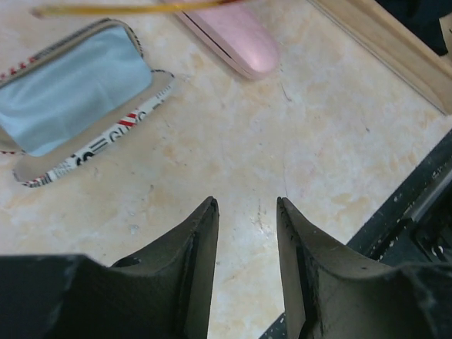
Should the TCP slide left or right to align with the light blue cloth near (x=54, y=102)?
Left
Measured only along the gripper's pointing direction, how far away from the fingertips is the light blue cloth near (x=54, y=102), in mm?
Around 125 millimeters
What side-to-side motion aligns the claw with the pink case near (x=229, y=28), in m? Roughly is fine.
0.02 meters left
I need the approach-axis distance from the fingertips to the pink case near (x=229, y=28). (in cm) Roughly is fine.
Around 24 centimeters
